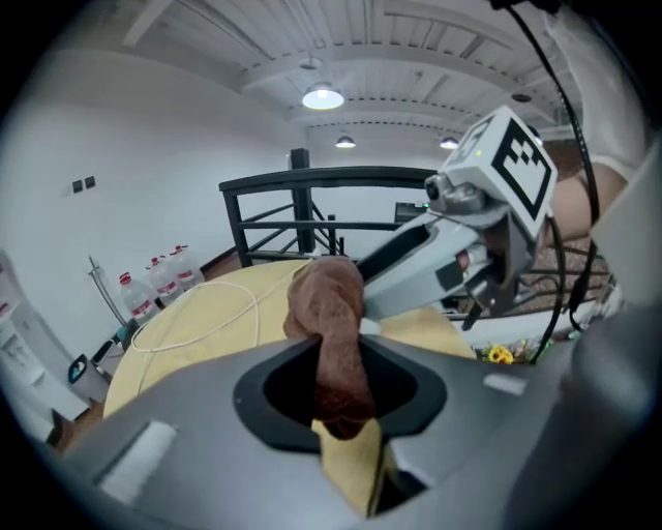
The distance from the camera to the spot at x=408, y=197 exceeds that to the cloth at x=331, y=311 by 15.5 feet.
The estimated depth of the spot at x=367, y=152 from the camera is 14.7 feet.
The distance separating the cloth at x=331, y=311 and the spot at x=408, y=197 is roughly 19.1 feet.
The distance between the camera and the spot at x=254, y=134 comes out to 6.9 feet.
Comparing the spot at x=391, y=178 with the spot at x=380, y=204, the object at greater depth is the spot at x=380, y=204.
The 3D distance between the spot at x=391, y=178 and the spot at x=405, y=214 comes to 17.4 feet.
